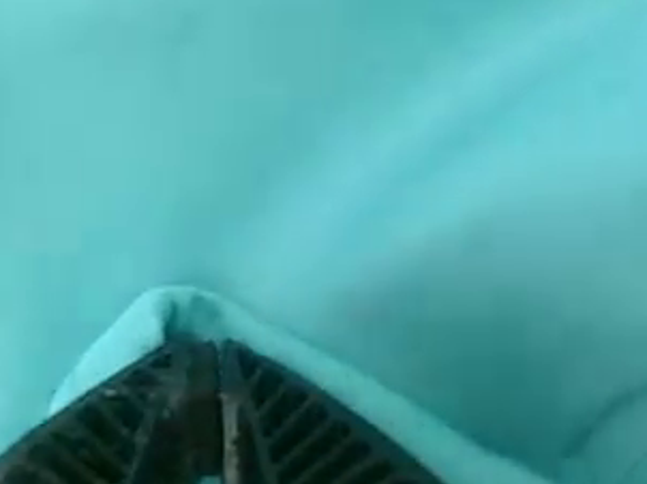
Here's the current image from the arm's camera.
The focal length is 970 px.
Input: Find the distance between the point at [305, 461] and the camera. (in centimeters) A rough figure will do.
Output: 11 cm
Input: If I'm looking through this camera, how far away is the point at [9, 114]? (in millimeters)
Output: 123 mm
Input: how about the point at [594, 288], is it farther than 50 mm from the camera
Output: yes
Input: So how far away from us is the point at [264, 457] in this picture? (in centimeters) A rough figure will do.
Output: 11 cm
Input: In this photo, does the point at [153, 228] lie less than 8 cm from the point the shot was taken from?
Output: no
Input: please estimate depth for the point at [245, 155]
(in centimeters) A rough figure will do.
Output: 13 cm
